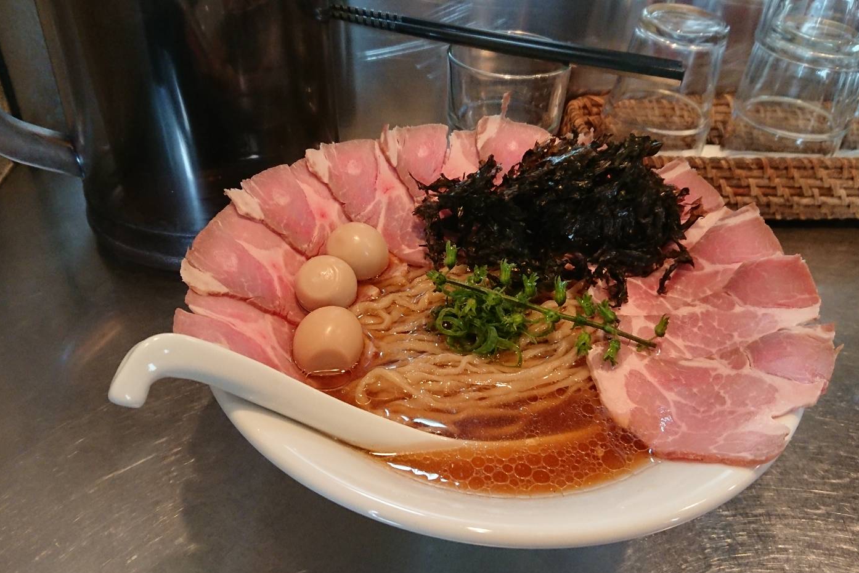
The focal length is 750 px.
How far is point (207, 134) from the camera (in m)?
0.314
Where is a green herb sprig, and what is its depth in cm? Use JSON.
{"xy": [508, 319], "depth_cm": 27.8}
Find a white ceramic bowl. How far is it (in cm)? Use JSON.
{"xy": [490, 513], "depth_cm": 21.3}
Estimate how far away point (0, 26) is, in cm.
39.4
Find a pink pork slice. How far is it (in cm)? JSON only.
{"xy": [719, 395], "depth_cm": 26.1}
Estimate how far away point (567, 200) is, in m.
0.303
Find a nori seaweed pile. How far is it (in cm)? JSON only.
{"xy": [564, 213], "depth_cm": 30.6}
